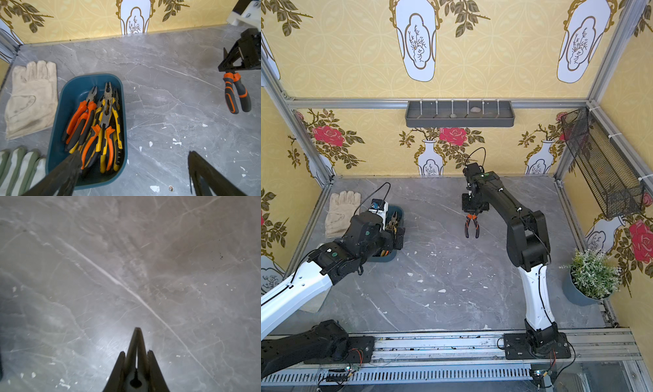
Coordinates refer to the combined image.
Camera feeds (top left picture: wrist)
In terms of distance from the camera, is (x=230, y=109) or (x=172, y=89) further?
(x=172, y=89)

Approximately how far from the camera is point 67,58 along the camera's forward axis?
429 mm

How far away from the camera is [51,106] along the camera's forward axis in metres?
0.34

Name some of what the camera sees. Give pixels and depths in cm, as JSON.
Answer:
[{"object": "box", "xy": [54, 135], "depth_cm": 25.2}, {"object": "cream glove", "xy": [29, 98], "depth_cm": 34.7}, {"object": "green-striped glove", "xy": [9, 169], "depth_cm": 27.3}]

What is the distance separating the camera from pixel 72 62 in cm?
42.0

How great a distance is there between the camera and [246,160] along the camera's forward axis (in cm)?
27.5

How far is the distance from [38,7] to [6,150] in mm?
434

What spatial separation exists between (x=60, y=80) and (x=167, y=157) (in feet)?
1.35

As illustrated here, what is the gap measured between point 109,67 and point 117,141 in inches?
9.93

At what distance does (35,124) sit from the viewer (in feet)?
1.04

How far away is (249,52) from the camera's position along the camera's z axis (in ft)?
0.60

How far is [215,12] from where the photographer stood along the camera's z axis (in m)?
0.49

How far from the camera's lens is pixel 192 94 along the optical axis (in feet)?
1.16

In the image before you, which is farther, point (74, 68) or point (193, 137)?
point (74, 68)

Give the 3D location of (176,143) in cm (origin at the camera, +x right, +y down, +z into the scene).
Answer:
(12.5, 11.5, 29.5)

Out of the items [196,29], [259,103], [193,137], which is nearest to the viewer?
[193,137]

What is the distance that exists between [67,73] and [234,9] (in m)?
0.48

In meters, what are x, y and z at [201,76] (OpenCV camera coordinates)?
(0.254, -0.071, 0.383)
